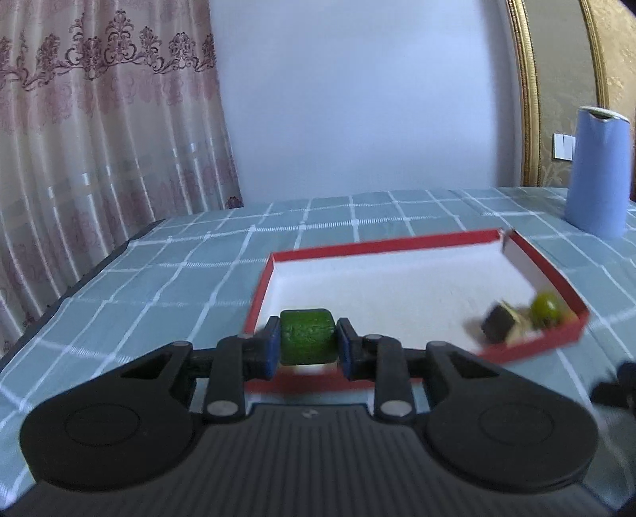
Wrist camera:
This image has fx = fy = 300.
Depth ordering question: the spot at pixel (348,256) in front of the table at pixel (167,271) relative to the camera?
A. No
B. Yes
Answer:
B
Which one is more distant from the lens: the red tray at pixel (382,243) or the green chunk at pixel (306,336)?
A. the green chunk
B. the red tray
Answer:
B
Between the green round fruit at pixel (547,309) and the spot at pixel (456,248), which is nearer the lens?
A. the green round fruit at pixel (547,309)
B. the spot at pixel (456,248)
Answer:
A
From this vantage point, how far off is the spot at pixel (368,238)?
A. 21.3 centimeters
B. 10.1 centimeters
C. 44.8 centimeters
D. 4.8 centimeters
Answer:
C
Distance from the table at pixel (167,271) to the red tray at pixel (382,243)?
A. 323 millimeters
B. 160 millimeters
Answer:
A
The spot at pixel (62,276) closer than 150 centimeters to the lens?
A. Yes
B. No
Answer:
A
